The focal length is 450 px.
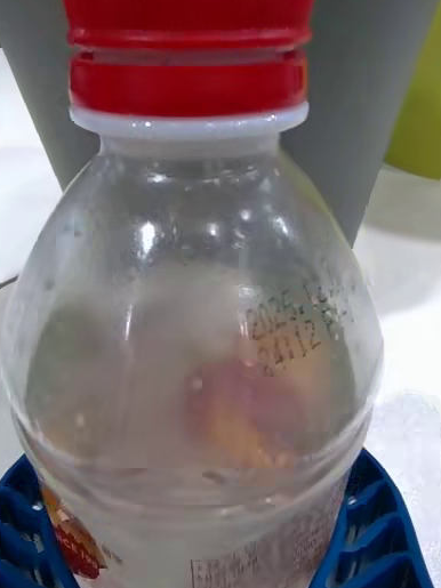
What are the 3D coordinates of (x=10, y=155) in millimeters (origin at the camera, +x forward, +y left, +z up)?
(453, 218, 144)

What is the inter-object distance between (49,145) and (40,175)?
0.833 feet

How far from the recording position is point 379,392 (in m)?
0.245

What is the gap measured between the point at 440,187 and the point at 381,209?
6.3 cm

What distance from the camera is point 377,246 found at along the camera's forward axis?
1.091 feet

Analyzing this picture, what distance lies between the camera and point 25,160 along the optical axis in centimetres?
44.3

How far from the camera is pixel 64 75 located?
154 mm

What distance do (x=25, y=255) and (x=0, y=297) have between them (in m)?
0.045

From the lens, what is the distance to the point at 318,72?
142mm

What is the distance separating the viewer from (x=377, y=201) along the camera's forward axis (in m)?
0.373

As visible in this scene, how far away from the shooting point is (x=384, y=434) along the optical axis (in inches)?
8.97

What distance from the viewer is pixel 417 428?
0.754ft

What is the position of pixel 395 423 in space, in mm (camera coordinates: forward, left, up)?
(232, -89, -66)

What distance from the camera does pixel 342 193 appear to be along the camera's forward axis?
19.0 cm

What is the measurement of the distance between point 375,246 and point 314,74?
211 mm

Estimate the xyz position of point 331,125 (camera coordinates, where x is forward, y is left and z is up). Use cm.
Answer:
(15.9, -3.9, 6.0)

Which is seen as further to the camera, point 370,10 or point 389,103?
point 389,103

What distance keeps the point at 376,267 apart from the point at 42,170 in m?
0.319

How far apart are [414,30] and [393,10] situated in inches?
0.81
